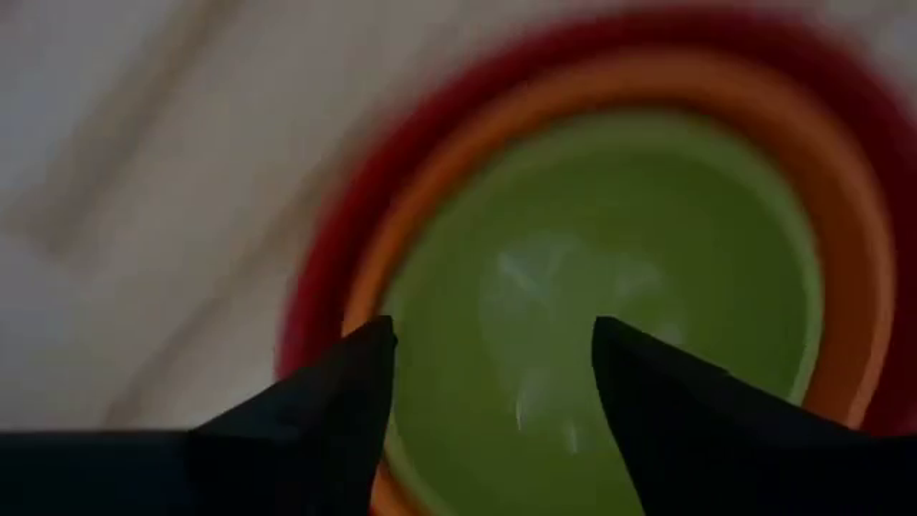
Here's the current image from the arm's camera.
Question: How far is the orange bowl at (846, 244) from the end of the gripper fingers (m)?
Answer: Close to 0.172 m.

